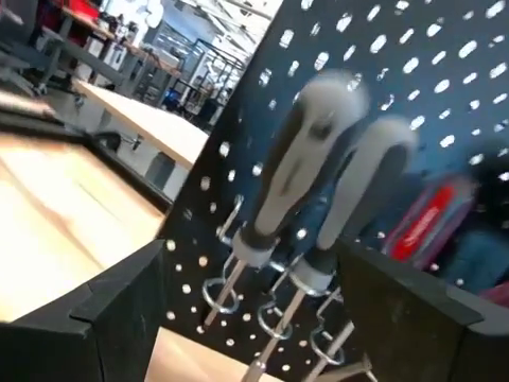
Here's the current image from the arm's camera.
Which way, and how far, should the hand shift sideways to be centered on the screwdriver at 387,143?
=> right: 76 mm
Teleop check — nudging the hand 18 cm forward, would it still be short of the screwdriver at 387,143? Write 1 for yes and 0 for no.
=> 0
